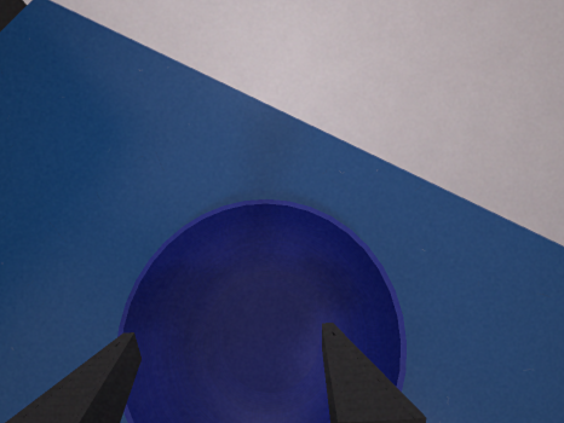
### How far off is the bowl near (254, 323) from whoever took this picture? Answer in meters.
~0.256 meters

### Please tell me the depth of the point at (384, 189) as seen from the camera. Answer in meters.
~0.279 meters

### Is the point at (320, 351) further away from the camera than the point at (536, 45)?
no

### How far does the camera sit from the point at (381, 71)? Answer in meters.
~1.073 meters

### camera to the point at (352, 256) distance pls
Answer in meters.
~0.229 meters

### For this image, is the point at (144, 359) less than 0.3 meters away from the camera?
yes

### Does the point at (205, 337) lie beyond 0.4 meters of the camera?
no

